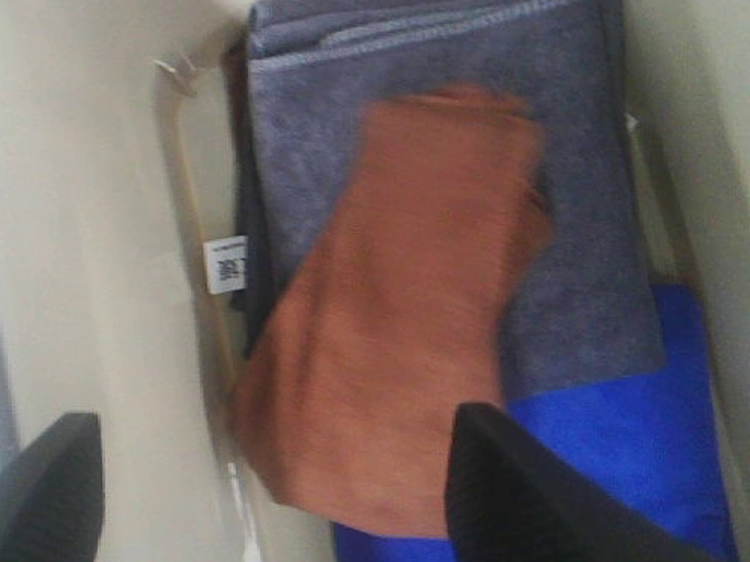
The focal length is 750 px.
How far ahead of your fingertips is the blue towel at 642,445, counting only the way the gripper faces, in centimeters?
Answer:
14.5 cm.
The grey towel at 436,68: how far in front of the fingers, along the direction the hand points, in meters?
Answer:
0.235 m.
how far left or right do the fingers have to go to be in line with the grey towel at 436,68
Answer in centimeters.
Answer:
7.8 cm right.
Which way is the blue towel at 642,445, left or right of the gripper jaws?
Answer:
Right.
